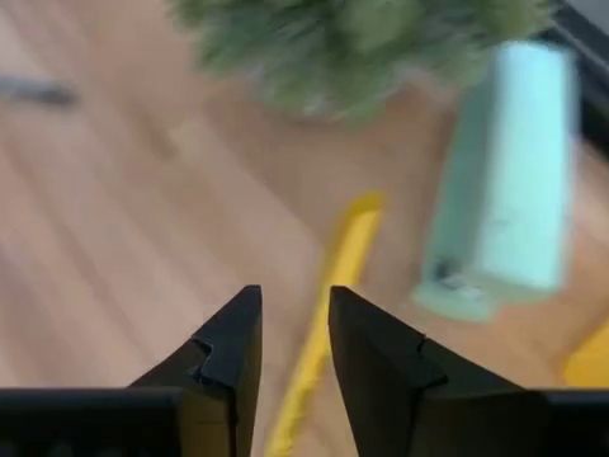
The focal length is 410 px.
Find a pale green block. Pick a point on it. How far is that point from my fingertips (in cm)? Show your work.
Where the fingertips would meet: pixel (302, 302), depth ≈ 10.9 cm
Pale green block: pixel (499, 184), depth ≈ 14.0 cm
Forward = object depth − fingertip depth = 14.0 − 10.9 = 3.1 cm
Right of the fingertips ≈ 7.0 cm
Down from the fingertips ≈ -3.4 cm
Straight-line distance = √(forward² + right² + down²) = √(3.1² + 7.0² + (-3.4)²) = 8.4 cm
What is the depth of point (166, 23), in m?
0.216
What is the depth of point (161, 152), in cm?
19.9
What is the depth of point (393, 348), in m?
0.072
